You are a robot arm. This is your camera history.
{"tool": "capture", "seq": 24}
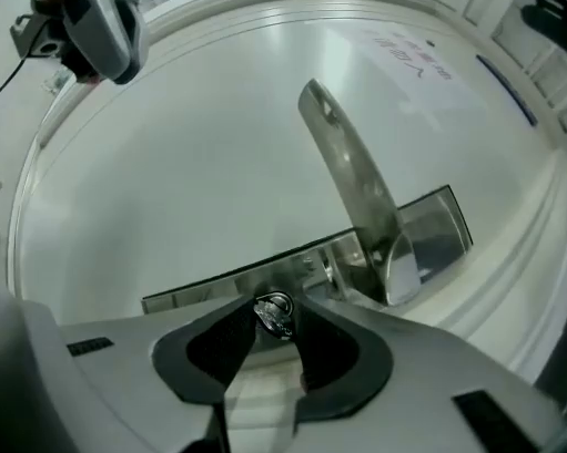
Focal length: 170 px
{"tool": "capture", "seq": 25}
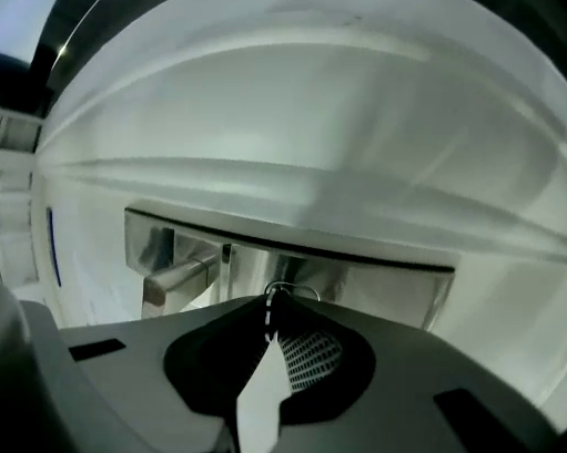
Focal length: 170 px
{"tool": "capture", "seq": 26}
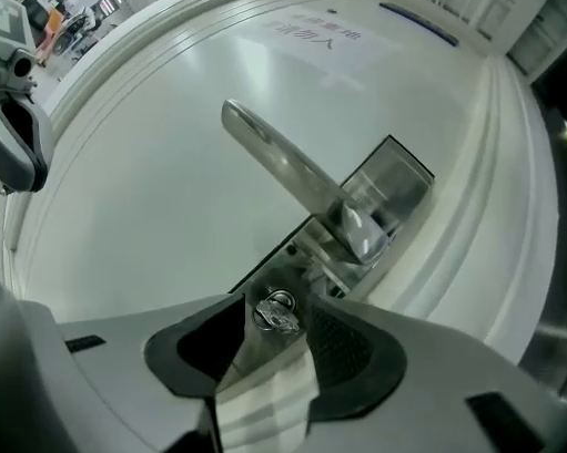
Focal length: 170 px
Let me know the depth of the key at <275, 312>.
Somewhere near 13.2 centimeters.
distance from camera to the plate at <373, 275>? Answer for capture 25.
11.0 centimeters, roughly.
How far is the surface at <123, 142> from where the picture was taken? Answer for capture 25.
10.1 centimeters from the camera.
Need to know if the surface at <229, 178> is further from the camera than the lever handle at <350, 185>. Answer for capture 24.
yes
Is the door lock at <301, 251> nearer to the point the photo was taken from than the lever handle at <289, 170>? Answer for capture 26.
no
